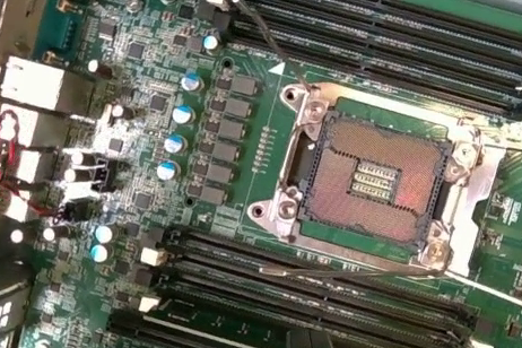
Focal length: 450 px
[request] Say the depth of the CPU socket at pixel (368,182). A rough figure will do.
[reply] 21 cm.
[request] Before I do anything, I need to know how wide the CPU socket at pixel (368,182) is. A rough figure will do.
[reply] 9 cm.
